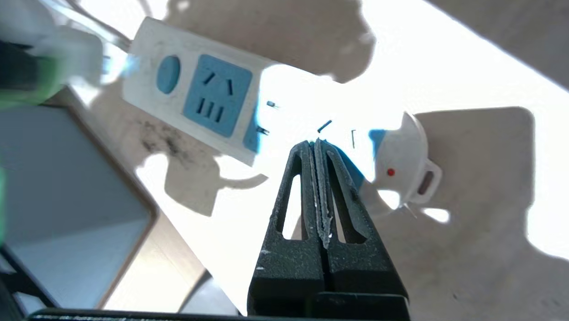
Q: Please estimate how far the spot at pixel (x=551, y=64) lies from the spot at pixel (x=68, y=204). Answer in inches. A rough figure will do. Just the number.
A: 45
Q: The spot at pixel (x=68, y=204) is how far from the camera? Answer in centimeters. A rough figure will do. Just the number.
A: 94
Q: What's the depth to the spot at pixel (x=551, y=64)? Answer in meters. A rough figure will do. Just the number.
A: 0.12
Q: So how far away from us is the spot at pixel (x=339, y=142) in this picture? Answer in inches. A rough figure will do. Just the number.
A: 5
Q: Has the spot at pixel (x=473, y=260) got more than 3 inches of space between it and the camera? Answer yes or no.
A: yes
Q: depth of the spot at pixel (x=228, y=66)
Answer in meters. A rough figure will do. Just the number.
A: 0.15
